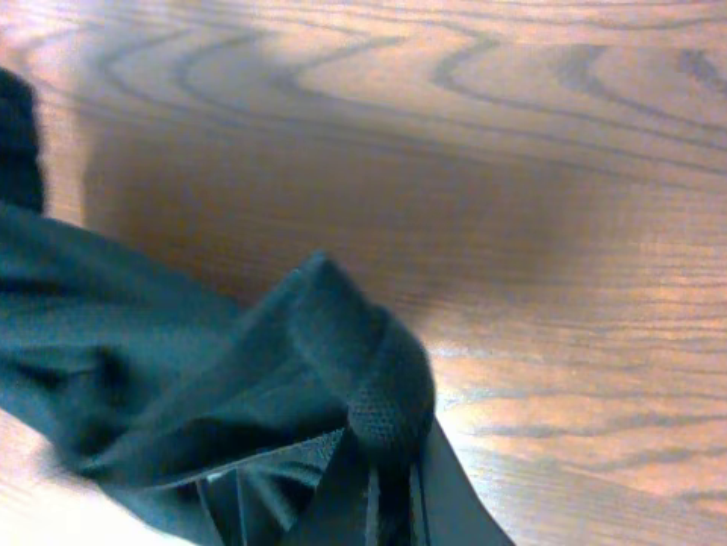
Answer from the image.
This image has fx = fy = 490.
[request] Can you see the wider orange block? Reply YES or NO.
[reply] NO.
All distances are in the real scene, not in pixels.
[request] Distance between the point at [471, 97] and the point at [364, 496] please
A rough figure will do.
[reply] About 0.34 m.
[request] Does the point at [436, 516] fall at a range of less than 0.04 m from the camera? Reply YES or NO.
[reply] NO.
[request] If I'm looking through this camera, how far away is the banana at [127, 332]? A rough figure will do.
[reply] Banana not visible.
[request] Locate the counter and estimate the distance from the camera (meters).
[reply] [638, 228], 0.31 m
